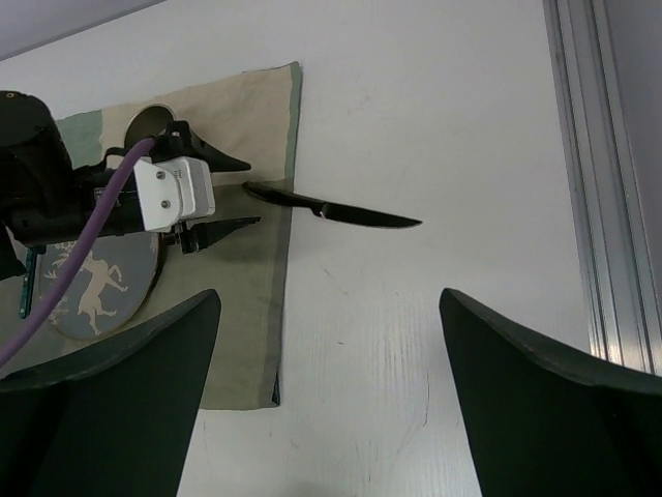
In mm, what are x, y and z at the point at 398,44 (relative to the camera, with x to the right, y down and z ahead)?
(76, -240, 458)

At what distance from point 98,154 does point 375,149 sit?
42.1 cm

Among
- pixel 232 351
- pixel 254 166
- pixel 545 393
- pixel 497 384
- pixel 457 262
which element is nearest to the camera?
pixel 545 393

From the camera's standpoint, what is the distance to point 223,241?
1.560 ft

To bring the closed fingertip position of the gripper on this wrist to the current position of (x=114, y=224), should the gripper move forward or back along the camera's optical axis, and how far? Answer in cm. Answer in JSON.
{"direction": "forward", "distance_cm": 17.5}

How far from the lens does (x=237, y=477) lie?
1.360 ft

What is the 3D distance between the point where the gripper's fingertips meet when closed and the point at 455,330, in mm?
46

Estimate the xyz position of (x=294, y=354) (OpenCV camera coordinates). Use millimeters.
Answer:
(-39, 105, 422)

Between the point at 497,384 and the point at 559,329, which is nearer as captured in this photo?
the point at 497,384

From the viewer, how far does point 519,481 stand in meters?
0.089

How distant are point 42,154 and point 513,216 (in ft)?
1.250

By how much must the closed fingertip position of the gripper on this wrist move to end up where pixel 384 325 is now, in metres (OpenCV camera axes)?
(0.053, 0.053, 0.247)

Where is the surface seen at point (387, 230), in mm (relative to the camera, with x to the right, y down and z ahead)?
(57, -24, 416)

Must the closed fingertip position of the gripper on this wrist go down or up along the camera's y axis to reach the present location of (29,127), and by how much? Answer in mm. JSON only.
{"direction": "up", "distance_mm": 100}

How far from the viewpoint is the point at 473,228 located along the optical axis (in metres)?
0.387

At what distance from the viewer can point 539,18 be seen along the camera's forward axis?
407mm

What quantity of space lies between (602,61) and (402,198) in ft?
0.800

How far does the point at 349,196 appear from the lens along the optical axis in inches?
17.28

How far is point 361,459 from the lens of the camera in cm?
37.7

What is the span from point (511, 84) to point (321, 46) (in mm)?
232

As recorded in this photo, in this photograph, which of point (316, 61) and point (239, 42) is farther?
point (239, 42)

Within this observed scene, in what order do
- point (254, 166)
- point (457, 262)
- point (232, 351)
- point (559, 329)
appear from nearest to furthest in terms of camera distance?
point (559, 329) < point (457, 262) < point (232, 351) < point (254, 166)

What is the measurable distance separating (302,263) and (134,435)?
13.99 inches

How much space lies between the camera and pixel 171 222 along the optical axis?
277 millimetres

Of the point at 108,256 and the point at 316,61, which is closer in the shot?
the point at 316,61

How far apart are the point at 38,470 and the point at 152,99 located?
0.602 metres

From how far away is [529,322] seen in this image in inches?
13.91
